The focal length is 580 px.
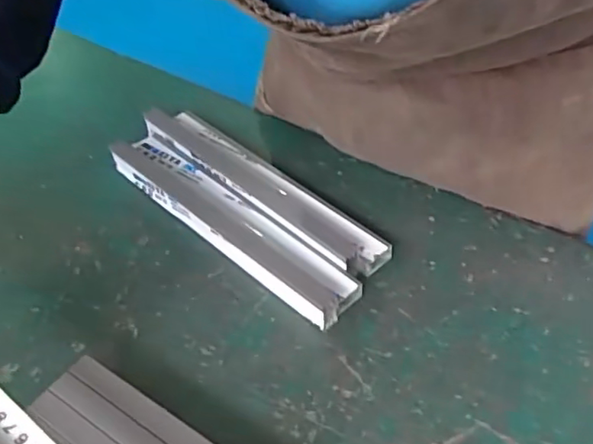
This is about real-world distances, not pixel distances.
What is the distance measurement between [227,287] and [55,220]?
18.6 centimetres

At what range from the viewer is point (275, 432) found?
35.7 cm

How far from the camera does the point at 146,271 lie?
0.464 meters

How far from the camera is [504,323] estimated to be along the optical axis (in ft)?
1.331

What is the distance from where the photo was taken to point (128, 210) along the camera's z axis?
0.520 meters

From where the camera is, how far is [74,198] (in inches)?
21.14

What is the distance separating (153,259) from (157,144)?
135mm

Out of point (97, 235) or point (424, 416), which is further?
point (97, 235)

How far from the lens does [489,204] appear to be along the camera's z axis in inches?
18.88

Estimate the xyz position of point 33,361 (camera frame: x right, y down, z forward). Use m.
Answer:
(-0.182, 0.097, 0.402)

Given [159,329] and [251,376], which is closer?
[251,376]

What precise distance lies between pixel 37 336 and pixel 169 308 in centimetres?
9.5

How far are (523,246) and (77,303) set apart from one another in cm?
34.7

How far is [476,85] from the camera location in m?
0.400

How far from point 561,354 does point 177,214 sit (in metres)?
0.316

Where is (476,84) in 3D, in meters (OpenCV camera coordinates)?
(0.122, -0.093, 0.400)

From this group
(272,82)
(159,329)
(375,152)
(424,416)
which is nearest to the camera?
(424,416)

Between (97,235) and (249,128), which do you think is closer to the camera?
(97,235)

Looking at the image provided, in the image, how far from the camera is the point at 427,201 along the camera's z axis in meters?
0.503

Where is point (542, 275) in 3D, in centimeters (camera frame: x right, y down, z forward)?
(18.5, 4.0, 43.6)

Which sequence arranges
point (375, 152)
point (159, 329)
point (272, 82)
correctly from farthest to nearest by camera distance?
1. point (272, 82)
2. point (375, 152)
3. point (159, 329)

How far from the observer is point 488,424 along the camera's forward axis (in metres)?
0.354

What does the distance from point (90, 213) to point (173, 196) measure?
8.3cm
